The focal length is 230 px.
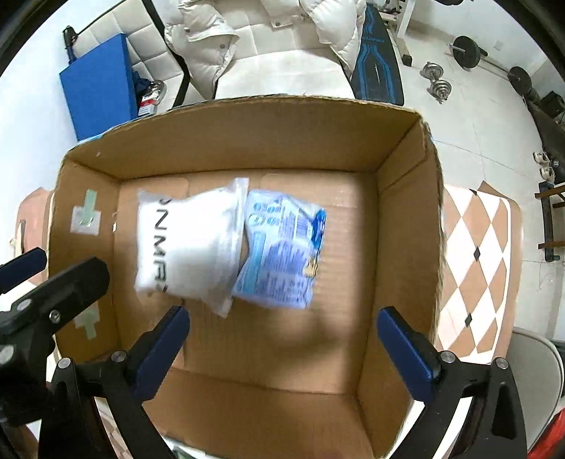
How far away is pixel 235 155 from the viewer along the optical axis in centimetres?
20.6

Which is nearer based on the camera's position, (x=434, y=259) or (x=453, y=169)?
(x=434, y=259)

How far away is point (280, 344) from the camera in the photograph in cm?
22.7

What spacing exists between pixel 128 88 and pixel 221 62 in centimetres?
29.6

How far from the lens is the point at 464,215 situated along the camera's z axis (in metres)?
0.23

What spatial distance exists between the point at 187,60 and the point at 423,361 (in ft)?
2.57

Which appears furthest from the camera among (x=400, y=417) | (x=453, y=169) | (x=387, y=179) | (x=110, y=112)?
(x=453, y=169)

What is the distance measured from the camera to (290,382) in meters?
0.22

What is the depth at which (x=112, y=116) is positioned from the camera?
47.2cm

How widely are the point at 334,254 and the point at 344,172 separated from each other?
88 millimetres

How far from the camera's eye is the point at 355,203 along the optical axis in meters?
0.23

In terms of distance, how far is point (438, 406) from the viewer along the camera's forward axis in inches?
1.50

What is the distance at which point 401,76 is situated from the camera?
923 millimetres

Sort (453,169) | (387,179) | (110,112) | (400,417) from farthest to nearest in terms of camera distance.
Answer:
(453,169), (110,112), (387,179), (400,417)

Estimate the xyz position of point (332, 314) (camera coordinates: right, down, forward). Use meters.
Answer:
(0.053, 0.090, 0.225)

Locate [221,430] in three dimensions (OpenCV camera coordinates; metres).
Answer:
(-0.061, 0.199, 0.153)

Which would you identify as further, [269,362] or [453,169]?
[453,169]

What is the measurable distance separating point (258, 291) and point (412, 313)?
134mm

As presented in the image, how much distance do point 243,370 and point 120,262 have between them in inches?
8.53

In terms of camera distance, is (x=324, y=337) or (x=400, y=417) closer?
(x=400, y=417)

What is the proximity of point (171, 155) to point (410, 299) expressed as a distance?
250 millimetres

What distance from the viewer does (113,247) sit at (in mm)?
255

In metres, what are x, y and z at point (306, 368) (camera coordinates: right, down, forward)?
(0.027, 0.158, 0.222)
